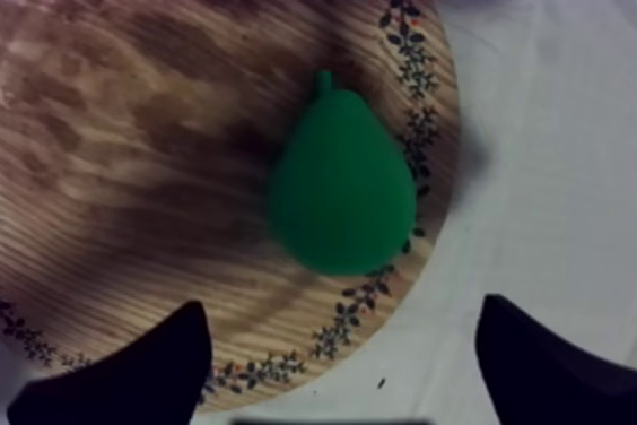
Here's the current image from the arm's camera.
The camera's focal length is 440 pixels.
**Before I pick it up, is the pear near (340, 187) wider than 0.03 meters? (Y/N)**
Y.

